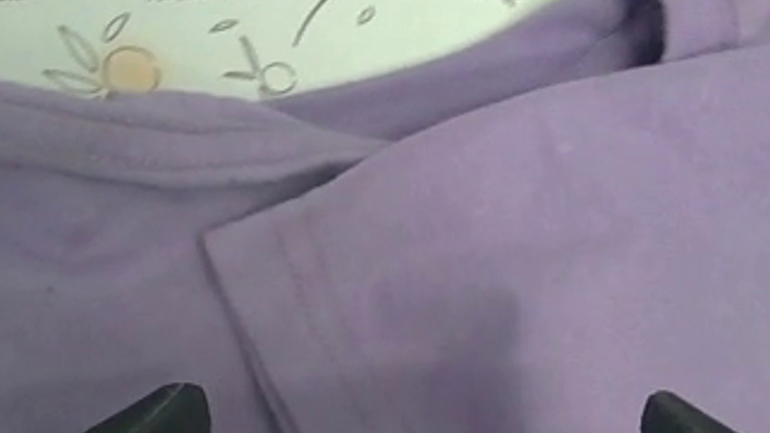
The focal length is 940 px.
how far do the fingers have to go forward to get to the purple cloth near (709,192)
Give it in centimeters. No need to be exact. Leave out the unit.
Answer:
7
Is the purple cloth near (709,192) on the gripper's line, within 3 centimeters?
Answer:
no
